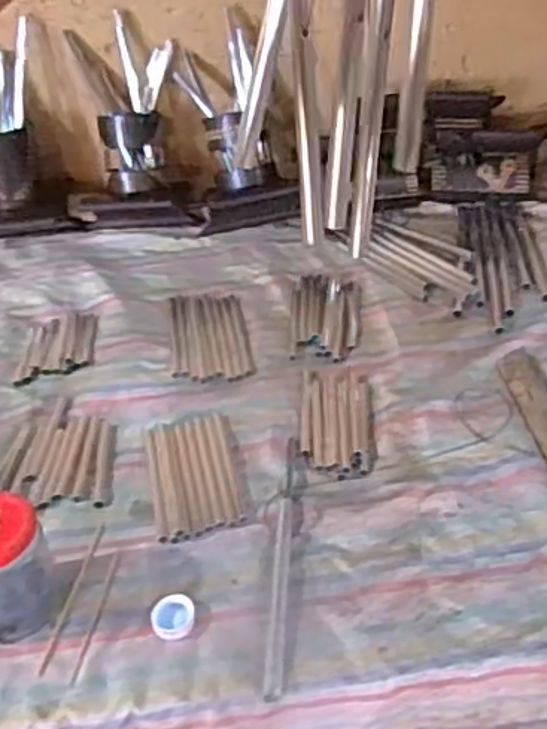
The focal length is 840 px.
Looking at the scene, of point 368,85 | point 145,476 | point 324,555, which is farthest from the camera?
point 145,476

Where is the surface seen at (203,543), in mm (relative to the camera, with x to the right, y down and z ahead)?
(-55, 142, 708)

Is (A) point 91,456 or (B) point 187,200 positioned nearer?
(A) point 91,456

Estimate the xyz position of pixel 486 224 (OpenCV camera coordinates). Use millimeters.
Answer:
(260, -171, 995)

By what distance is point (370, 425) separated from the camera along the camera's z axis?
0.778 metres

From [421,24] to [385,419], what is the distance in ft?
1.675

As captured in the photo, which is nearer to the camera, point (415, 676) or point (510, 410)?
point (415, 676)

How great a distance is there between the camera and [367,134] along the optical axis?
1.154 feet

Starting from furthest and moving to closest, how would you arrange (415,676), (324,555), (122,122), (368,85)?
(122,122), (324,555), (415,676), (368,85)

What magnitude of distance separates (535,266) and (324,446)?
34.2cm

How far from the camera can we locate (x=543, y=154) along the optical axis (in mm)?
1082

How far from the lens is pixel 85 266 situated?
3.347 feet

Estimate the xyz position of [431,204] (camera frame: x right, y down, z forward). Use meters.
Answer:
(0.204, -0.205, 1.054)

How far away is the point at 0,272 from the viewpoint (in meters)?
1.031

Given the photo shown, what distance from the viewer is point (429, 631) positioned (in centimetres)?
62.8

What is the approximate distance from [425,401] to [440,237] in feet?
0.926

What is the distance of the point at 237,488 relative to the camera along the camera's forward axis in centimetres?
74.6

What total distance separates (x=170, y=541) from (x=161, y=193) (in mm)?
510

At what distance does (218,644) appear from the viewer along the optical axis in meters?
0.637

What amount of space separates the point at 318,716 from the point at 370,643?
59 millimetres

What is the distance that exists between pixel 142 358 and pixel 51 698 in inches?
13.95

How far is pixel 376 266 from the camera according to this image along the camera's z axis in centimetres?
96.0
